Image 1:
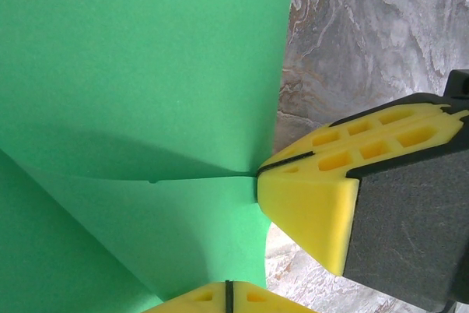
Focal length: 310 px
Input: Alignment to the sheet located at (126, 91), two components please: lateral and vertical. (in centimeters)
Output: left by 2.8 cm, up by 5.9 cm
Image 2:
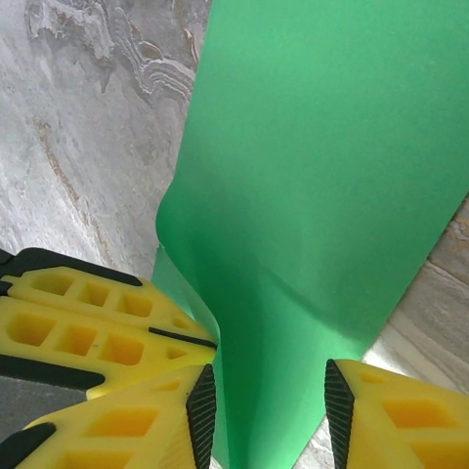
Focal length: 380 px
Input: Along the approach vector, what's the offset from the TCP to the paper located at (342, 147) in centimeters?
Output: ~3.0 cm
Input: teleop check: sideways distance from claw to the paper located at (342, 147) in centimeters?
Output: right by 1.9 cm
